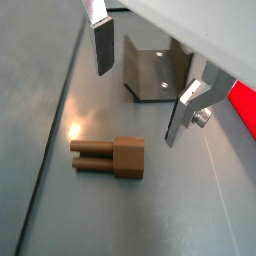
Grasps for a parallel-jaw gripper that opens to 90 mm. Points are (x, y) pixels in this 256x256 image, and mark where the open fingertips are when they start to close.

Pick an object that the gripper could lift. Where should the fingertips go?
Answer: [[122, 131], [128, 199]]

